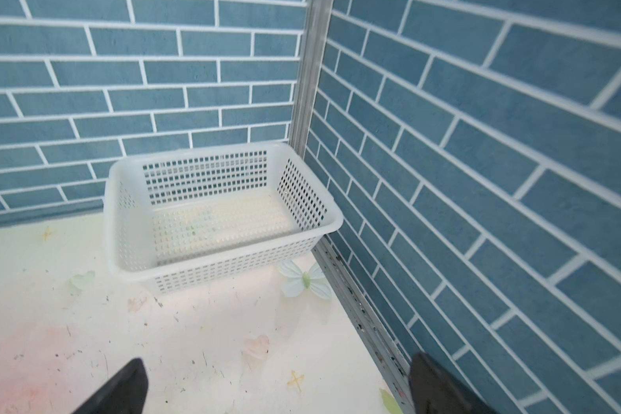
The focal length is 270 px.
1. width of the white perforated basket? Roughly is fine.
about 353 millimeters
